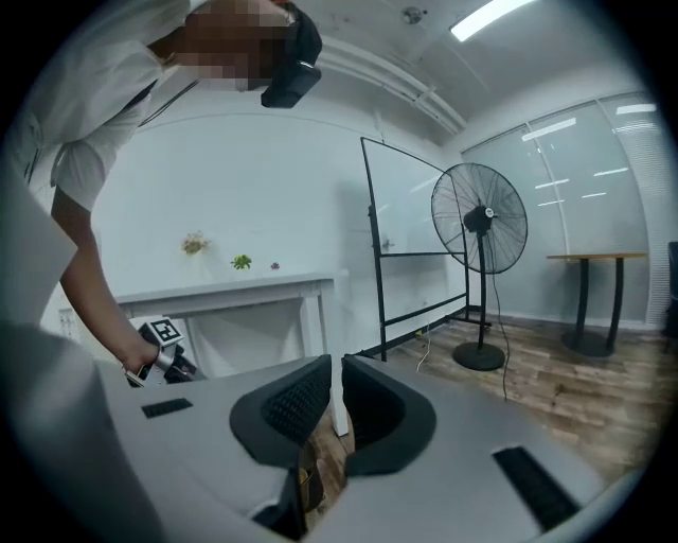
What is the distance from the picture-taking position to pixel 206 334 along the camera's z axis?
2.641 feet

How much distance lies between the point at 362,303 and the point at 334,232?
1.997 ft

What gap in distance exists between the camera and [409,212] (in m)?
1.11

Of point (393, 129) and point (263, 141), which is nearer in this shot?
point (263, 141)

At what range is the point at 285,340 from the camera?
1.02 m

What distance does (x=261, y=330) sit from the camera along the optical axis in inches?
37.53

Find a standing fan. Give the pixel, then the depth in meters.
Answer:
(479, 223), 0.874 meters

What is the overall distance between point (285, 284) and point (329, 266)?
71.1 centimetres

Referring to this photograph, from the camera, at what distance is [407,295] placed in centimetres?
148.3

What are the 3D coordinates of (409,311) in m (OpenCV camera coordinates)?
(0.700, 0.367, 1.495)

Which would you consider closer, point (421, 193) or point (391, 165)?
point (391, 165)

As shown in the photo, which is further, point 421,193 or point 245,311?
point 421,193

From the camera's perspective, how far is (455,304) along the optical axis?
6.148ft

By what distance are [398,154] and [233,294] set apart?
1520mm

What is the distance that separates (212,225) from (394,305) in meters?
1.56

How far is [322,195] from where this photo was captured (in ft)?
3.83

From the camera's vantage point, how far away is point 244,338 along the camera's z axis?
2.970ft

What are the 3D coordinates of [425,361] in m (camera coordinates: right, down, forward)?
(0.688, 0.691, 1.094)
